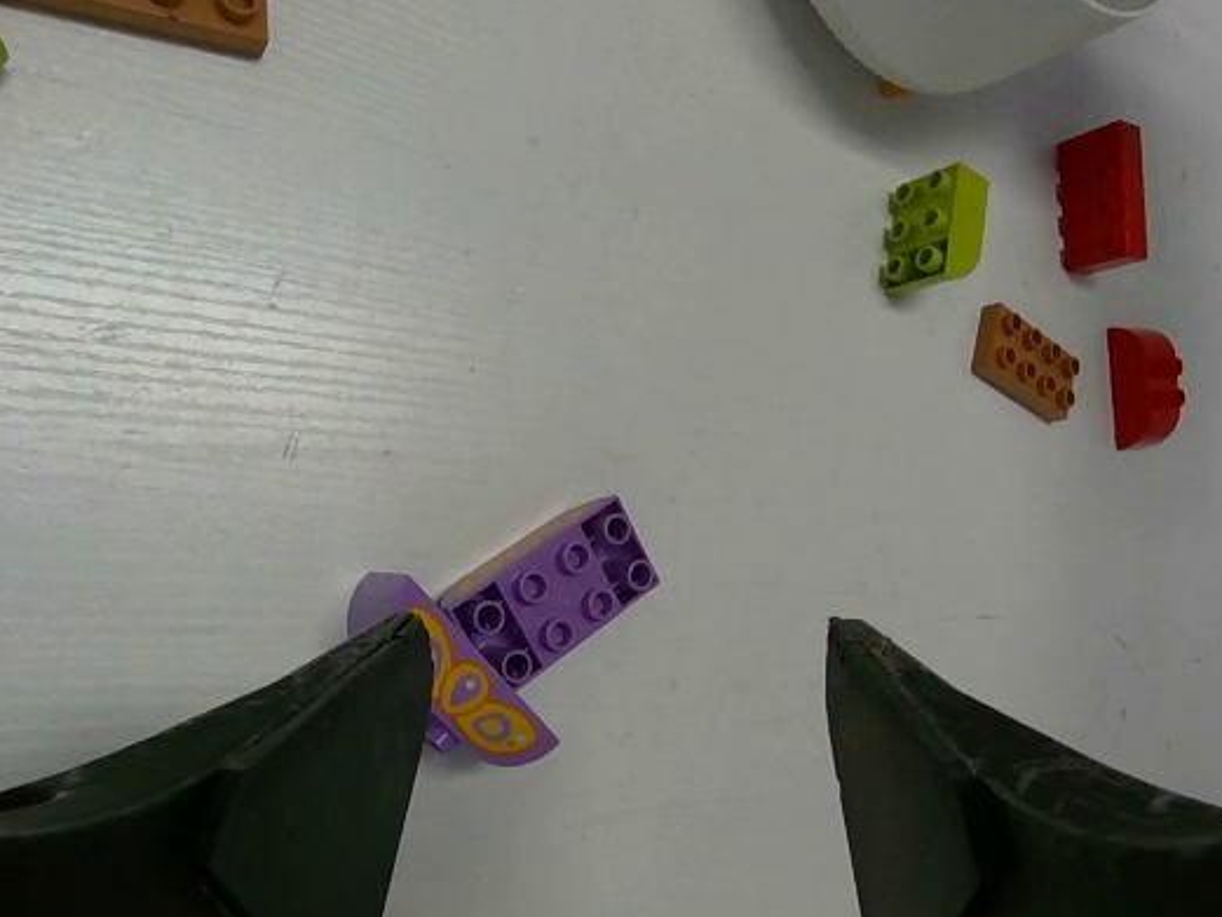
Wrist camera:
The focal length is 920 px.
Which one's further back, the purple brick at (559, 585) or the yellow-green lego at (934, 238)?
The yellow-green lego.

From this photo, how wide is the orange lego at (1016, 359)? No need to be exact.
It's about 3 centimetres across.

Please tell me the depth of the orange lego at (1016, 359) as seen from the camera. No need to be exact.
The depth is 41 centimetres.

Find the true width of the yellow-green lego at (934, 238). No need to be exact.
I'd say 4 centimetres.

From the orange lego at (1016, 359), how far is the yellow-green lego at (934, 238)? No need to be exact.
Estimated: 8 centimetres.

